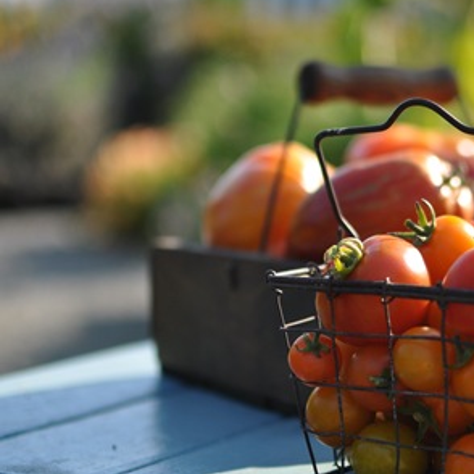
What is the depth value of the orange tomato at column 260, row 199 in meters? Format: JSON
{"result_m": 1.047}
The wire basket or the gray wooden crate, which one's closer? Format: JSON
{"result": "wire basket"}
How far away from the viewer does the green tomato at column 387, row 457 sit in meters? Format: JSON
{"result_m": 0.790}
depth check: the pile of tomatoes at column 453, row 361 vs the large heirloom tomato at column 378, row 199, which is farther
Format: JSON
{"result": "large heirloom tomato"}
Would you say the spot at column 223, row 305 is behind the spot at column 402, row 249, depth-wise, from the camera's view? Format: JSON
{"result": true}
